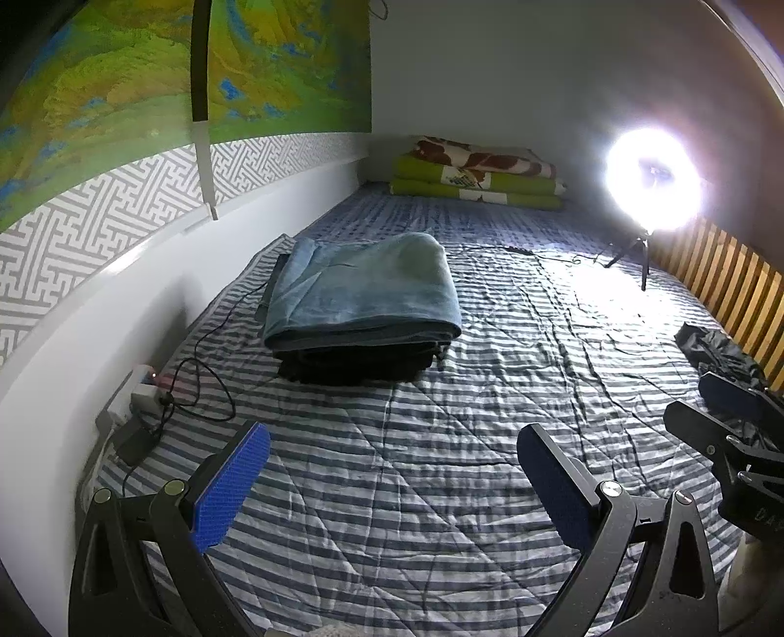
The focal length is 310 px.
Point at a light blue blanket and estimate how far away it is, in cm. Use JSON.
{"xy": [390, 290], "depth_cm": 29.7}
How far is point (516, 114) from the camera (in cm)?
76.8
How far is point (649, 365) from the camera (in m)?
0.31
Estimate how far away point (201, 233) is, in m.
0.36
